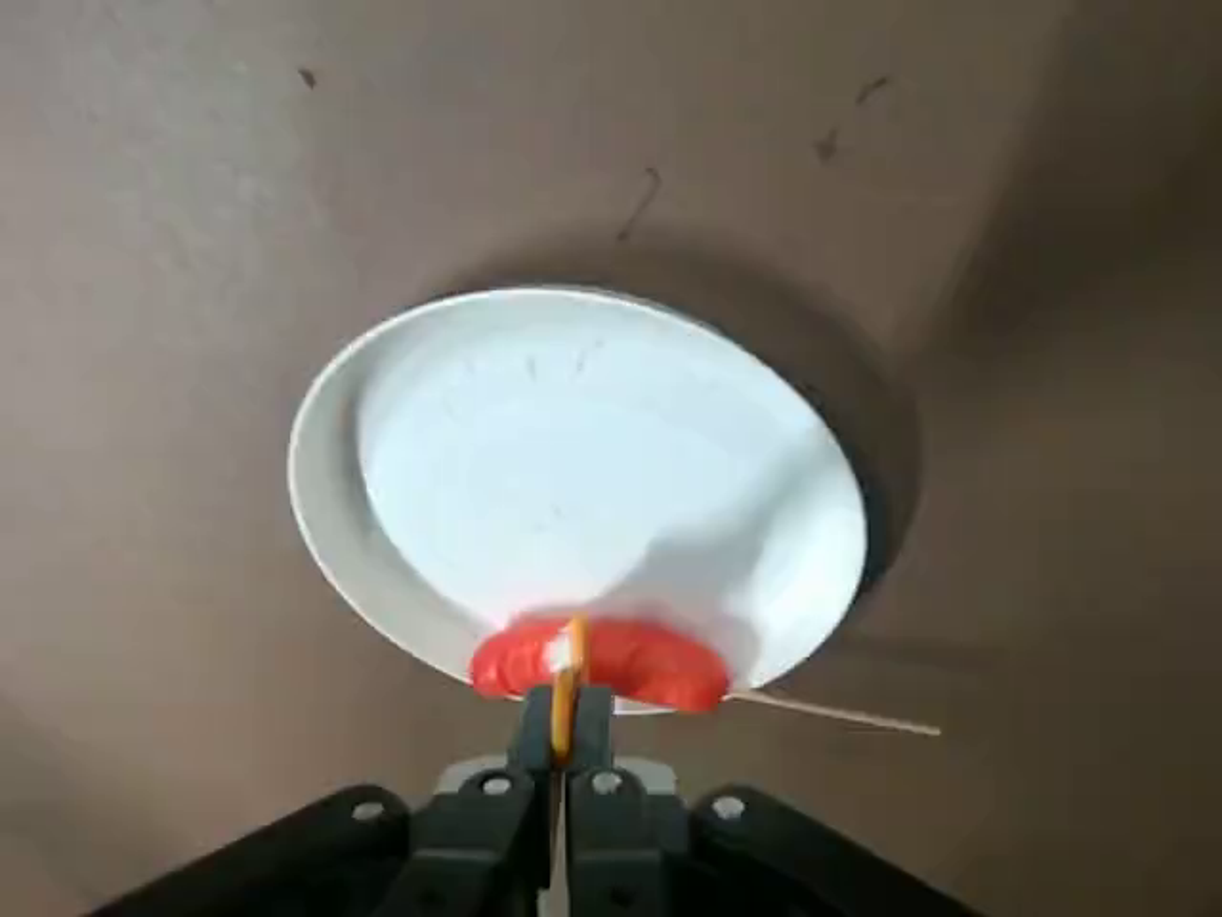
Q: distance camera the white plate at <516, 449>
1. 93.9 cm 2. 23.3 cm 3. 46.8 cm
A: 2. 23.3 cm
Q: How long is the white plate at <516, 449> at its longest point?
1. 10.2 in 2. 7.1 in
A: 2. 7.1 in
